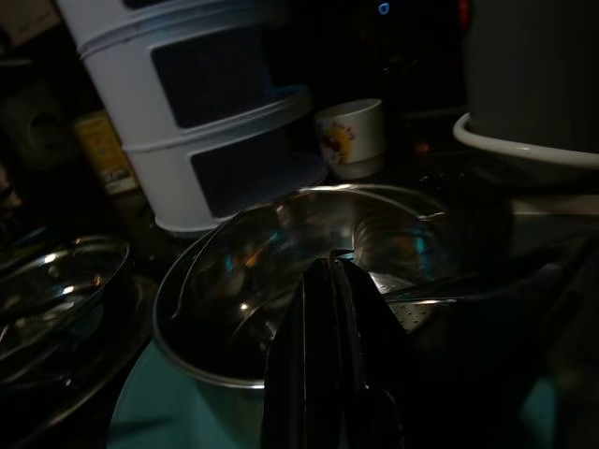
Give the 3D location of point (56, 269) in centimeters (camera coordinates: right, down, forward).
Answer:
(-21.1, 4.4, 32.9)

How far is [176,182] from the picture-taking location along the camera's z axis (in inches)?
15.47

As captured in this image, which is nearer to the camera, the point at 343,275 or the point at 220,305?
the point at 343,275

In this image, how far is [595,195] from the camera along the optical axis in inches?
11.73

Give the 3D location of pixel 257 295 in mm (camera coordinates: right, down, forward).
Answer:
(-24, 45, 225)

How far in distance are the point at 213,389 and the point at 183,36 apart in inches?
12.54

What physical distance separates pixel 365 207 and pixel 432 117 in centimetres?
28.0

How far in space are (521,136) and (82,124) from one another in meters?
0.664

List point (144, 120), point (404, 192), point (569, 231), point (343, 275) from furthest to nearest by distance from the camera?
point (144, 120), point (569, 231), point (404, 192), point (343, 275)

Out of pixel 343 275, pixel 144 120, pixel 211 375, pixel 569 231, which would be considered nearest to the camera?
pixel 343 275

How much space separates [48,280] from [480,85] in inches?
16.00

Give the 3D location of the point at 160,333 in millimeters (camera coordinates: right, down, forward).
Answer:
(-57, 47, 155)

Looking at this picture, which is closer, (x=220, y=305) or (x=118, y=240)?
(x=220, y=305)

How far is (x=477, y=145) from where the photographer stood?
0.323 meters

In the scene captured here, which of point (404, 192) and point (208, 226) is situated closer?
point (404, 192)

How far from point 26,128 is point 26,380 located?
55.5cm

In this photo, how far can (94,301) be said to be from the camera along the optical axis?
0.797 ft

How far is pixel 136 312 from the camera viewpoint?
0.279 metres

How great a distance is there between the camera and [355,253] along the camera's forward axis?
0.735 feet

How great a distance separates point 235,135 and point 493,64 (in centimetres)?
23.3

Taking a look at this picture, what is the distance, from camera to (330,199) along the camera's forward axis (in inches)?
8.86

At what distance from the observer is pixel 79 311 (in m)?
0.232

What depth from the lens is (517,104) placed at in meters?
0.298
